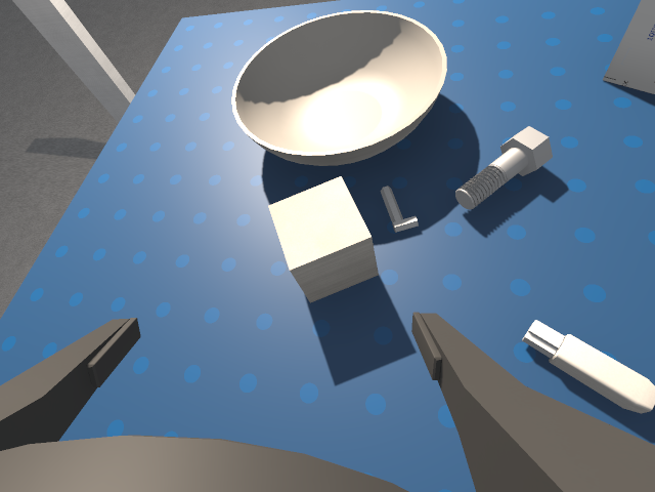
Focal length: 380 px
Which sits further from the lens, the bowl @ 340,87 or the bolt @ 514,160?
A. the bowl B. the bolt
A
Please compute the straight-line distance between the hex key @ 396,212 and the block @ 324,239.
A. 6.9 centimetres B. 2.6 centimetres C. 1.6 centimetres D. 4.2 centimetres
A
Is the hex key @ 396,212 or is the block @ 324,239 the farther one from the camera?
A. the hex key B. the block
A
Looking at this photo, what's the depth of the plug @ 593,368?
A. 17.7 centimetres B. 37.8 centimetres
A
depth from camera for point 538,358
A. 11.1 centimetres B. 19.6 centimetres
B
